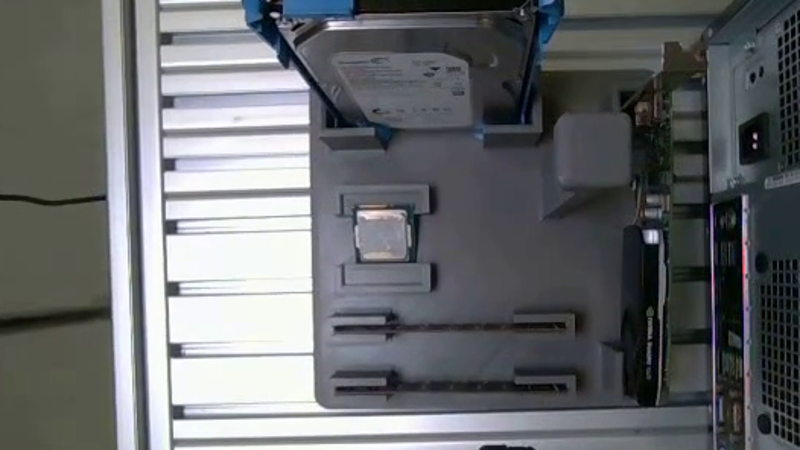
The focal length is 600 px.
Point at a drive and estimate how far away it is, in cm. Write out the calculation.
Pixel: (406, 69)
Edge pixels: (278, 50), (542, 47)
Size in pixels = √((542 - 278)² + (50 - 47)²) = 264 px
Actual size ≈ 10.9 cm
Distance = focal length · actual size / size in pixels = 600 · 10.9 / 264 = 24.8 cm
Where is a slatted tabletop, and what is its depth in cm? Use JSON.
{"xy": [224, 441], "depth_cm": 38.1}
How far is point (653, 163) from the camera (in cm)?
30.2
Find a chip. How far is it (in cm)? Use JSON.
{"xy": [382, 231], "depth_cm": 36.1}
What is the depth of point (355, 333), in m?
0.35
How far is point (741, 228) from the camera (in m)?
0.32
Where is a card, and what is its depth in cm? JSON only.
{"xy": [644, 321], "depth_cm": 29.7}
